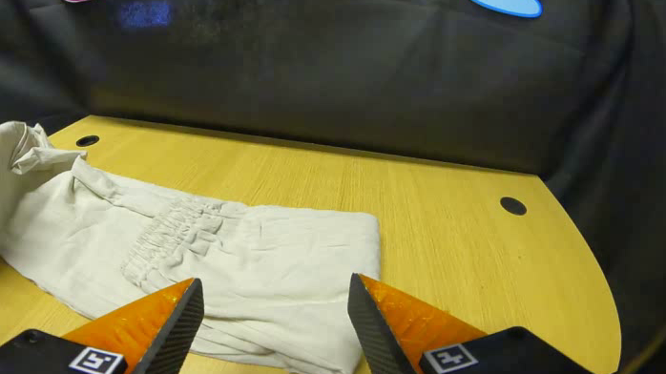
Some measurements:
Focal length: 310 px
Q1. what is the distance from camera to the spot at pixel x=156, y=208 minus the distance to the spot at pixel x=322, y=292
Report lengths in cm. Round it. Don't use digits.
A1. Nine centimetres

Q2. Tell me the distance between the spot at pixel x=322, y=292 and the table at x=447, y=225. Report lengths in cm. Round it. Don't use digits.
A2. Twenty-five centimetres

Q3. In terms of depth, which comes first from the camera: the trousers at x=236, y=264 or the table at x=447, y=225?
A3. The trousers

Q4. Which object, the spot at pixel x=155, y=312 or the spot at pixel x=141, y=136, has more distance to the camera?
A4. The spot at pixel x=141, y=136

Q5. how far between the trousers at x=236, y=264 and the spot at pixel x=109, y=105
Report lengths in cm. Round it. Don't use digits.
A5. Sixty centimetres

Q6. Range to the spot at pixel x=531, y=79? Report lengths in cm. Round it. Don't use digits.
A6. Forty-five centimetres

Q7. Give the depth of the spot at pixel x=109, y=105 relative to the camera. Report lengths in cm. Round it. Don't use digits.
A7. Fifty-seven centimetres

